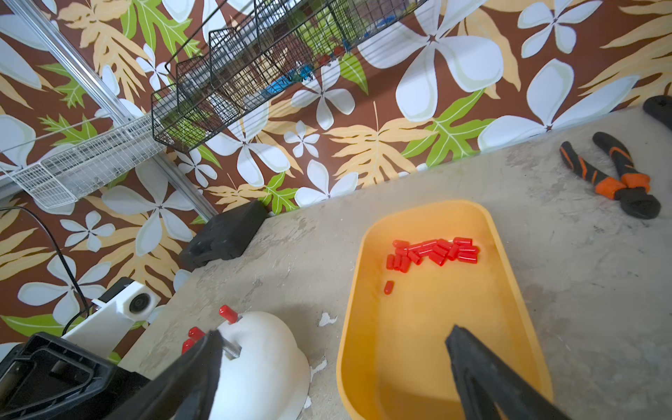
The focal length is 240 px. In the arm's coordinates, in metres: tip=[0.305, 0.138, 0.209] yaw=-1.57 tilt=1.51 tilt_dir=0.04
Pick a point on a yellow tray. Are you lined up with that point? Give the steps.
Yellow tray: pixel (393, 368)
Going straight down, the gripper lands: below the picture
Gap right in the picture: about -0.030 m
Gap up in the picture: about 0.085 m
Picture right, in the arm's axes = (cos(yaw), sin(yaw)) = (cos(-1.57), sin(-1.57)) = (0.001, -1.000)
Picture up, in the arm's axes = (-sin(yaw), cos(yaw)) = (1.000, 0.001)
Move = gap right * picture right + gap up * picture up = -0.030 * (0.001, -1.000) + 0.085 * (1.000, 0.001) = (0.085, 0.030) m
Target = tip + move = (0.305, 0.138) + (0.085, 0.030) = (0.390, 0.168) m
Length of the move = sqrt(0.085^2 + 0.030^2) = 0.090 m
Lined up (within 0.02 m)? 0.090 >= 0.02, so no
